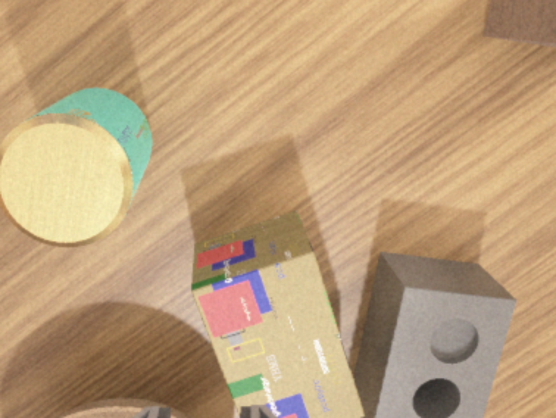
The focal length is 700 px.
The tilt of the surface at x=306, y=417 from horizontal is 0 degrees.
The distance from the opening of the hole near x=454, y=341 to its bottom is 0.8 cm.
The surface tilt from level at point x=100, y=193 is 0 degrees.
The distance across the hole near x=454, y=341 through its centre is 3.1 cm.
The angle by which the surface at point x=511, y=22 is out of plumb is 0 degrees.
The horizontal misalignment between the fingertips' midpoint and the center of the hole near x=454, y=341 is 18.6 cm.
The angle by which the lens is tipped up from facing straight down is 16 degrees.
